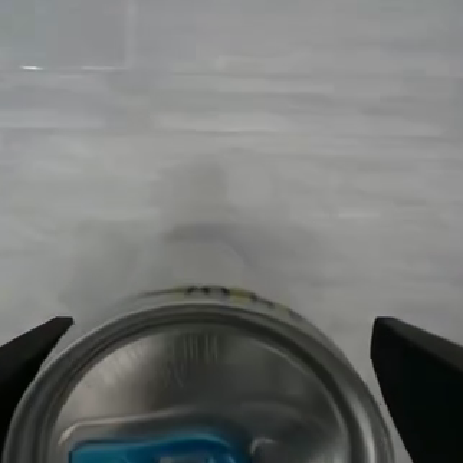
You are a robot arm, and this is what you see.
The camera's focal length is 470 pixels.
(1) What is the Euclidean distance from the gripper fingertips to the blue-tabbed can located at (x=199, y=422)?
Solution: 4.4cm
